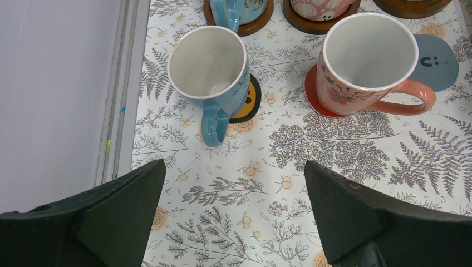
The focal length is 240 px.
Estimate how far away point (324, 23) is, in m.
0.337
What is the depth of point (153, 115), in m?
0.350
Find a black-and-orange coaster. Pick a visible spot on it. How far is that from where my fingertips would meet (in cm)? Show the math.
Where the fingertips would meet: pixel (233, 166), depth ~ 14.9 cm
Black-and-orange coaster: pixel (248, 112), depth ~ 32.8 cm
Ahead = object depth - fingertip depth = 32.8 - 14.9 = 17.9 cm
Right of the fingertips ~ 1.8 cm
Down from the fingertips ~ -5.1 cm
Straight-line distance = sqrt(ahead**2 + right**2 + down**2) = sqrt(17.9**2 + 1.8**2 + (-5.1)**2) = 18.7 cm
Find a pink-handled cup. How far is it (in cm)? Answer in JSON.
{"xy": [369, 49], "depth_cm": 25.6}
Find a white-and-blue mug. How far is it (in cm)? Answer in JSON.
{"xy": [209, 72], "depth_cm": 31.5}
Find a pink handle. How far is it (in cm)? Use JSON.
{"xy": [410, 87], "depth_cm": 22.2}
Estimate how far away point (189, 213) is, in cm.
30.7
